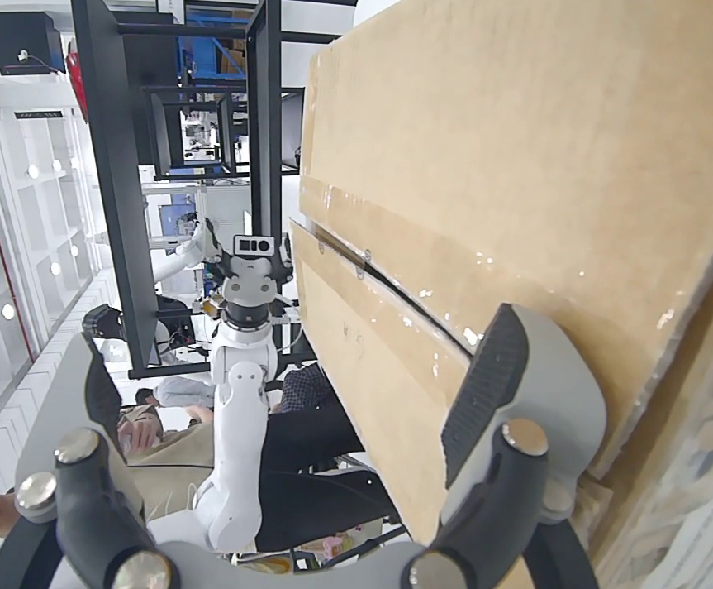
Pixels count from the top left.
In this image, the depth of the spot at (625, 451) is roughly 10 cm.
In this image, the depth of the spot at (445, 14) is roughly 14 cm.
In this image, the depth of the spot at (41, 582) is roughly 6 cm.
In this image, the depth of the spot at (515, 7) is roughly 11 cm.
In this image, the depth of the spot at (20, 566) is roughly 6 cm.
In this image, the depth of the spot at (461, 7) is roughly 14 cm.
